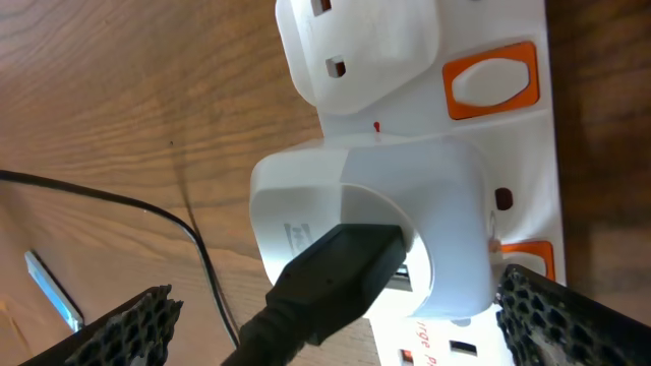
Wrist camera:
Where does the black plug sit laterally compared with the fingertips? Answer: Right: 0.2 cm
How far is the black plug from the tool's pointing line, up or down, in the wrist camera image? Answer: Up: 3.4 cm
